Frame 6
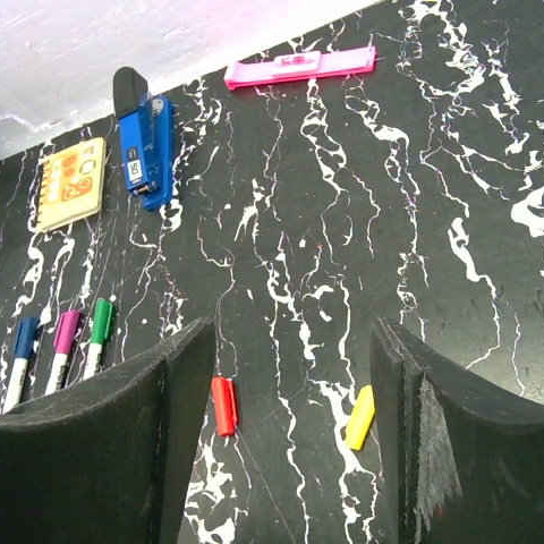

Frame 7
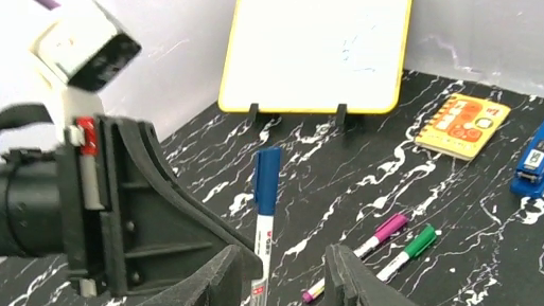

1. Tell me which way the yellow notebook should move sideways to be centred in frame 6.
right
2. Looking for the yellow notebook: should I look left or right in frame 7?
right
